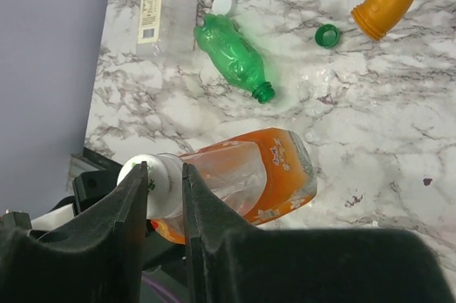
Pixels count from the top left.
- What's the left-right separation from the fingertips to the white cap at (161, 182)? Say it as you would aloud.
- Three millimetres left.
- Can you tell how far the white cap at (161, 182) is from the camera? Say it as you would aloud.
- One hundred fifty-four millimetres.
